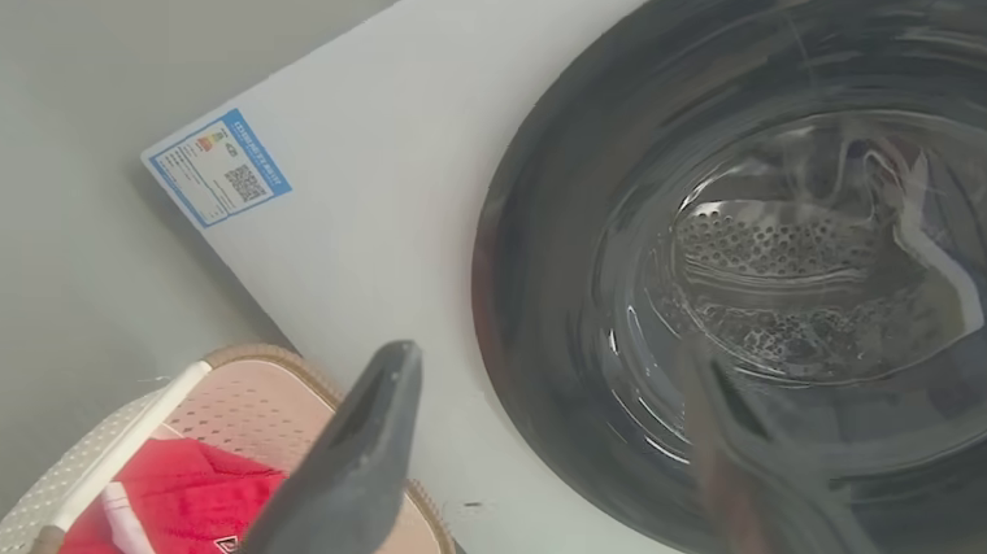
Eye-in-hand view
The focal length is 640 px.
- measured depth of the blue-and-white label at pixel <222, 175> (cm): 48.2
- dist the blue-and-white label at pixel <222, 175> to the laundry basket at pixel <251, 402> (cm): 17.5
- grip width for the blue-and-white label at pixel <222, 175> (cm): 6.4
